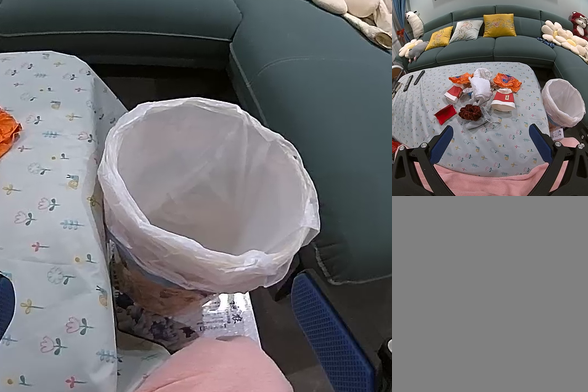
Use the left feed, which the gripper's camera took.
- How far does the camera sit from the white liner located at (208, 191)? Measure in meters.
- 0.567 meters or so.
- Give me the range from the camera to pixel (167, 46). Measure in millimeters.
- Somewhere near 914 millimeters.
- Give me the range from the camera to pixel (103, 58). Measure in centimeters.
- About 90.7 centimeters.
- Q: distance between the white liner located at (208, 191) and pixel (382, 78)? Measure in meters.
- Somewhere around 0.653 meters.
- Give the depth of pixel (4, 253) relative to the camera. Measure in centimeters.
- It's 29.6 centimeters away.
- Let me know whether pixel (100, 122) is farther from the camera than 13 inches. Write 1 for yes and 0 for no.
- 1
